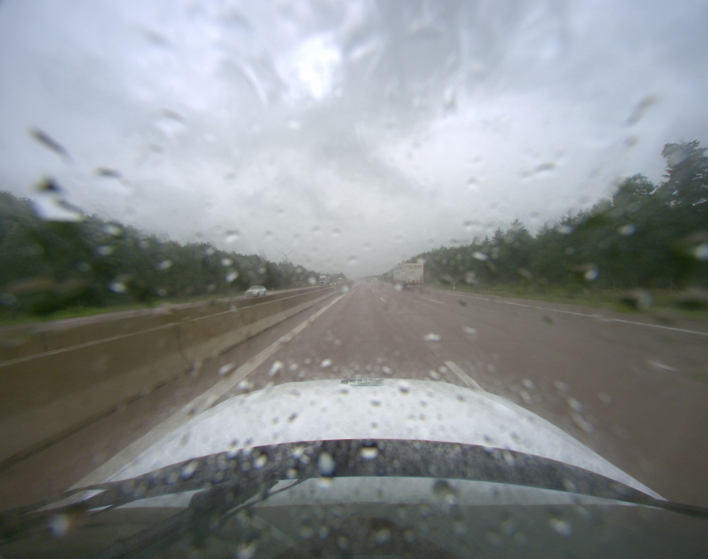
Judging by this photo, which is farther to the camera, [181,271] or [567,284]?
[181,271]

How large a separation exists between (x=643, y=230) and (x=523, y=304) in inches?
686

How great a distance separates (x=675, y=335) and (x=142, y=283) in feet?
208

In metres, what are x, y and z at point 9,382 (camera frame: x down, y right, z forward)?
(0.93, -3.16, 2.39)

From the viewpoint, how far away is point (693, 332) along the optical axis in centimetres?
701

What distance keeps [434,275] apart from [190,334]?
34.6 m

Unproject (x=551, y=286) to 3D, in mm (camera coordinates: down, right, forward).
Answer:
(947, 21400, 29482)

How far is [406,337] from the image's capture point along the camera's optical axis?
687 centimetres

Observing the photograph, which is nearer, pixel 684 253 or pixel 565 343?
pixel 565 343

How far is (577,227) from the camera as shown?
119ft

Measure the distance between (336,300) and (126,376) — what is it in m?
16.4

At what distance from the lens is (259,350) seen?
5.77 m

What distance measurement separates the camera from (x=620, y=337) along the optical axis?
648cm

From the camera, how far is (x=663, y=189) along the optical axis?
74.6 ft

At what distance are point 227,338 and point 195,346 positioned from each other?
3.31ft

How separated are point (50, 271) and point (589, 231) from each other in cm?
5332

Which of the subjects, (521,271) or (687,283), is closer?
(687,283)

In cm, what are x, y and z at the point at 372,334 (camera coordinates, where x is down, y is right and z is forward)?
(158, 40, 750)

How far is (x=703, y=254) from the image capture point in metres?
20.5

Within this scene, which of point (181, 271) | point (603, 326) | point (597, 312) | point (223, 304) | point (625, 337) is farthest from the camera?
point (181, 271)

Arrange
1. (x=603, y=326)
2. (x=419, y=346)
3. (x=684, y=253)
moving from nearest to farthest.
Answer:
(x=419, y=346)
(x=603, y=326)
(x=684, y=253)

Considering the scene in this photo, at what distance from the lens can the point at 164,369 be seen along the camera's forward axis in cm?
413

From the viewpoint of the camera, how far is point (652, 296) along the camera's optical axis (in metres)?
18.2
